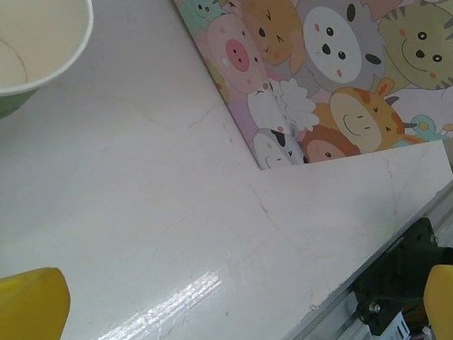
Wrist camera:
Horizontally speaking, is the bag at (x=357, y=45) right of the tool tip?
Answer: Yep
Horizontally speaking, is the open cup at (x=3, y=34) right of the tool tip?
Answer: Nope
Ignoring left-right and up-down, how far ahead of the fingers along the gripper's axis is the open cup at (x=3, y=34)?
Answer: 0.166 m
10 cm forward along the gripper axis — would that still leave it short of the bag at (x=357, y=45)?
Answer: Yep
